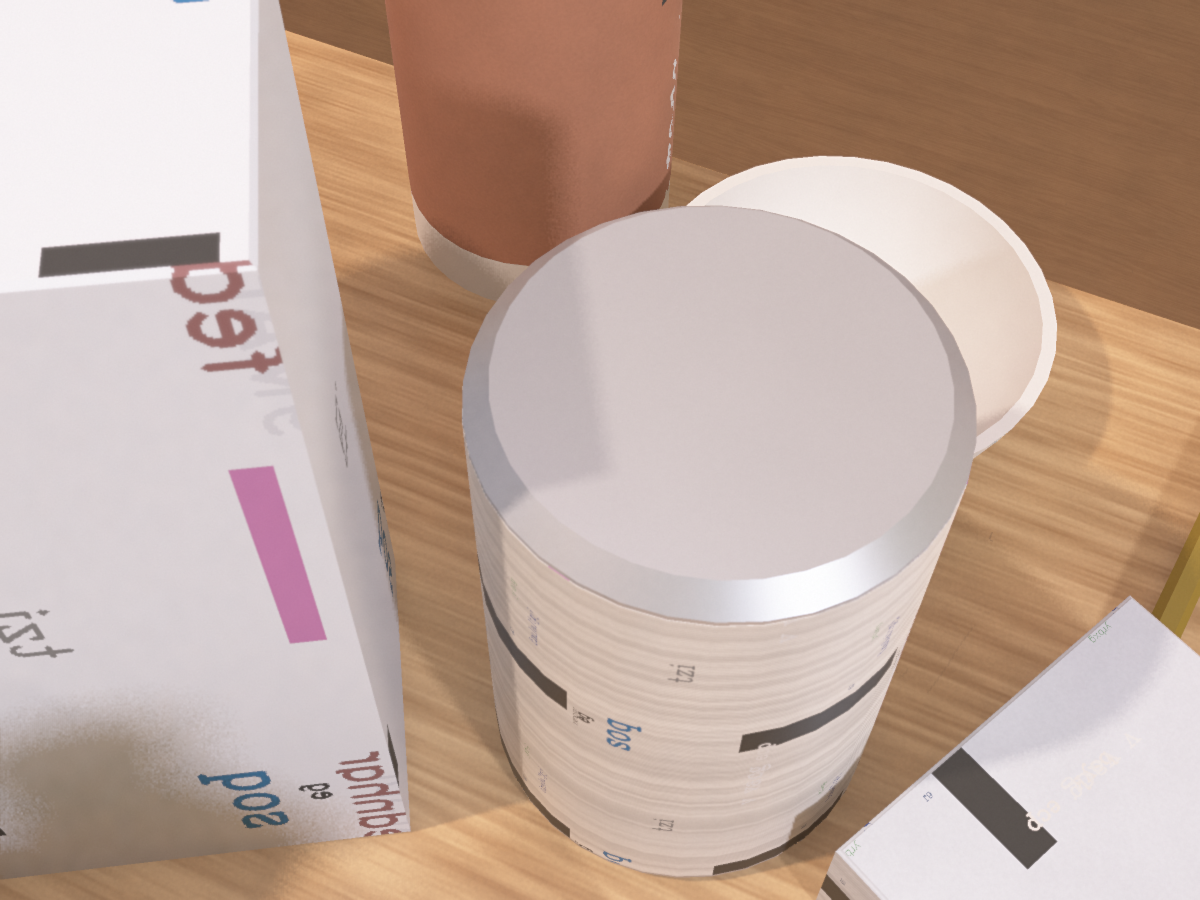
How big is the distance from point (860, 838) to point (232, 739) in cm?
10.7

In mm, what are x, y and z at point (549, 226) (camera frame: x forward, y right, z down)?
(339, -11, -50)

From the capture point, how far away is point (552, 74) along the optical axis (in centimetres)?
30.2

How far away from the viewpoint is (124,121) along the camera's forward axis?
164 mm

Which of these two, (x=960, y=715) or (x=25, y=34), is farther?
(x=960, y=715)

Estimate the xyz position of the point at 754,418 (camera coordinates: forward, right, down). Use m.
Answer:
(0.209, 0.022, -0.004)

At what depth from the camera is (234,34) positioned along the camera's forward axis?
17.2cm

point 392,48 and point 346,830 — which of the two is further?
point 392,48

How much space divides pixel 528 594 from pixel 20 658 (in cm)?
7.3

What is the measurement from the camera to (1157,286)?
1589 millimetres

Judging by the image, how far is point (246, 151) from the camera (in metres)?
0.162

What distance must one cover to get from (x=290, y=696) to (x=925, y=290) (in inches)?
7.39

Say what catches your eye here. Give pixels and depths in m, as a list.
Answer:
- can [705,523]: 0.200 m

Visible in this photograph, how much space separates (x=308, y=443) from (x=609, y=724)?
2.91 inches

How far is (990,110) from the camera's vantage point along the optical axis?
1736 mm

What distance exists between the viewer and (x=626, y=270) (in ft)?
0.736

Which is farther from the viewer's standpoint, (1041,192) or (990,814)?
(1041,192)

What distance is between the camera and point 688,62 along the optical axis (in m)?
1.777
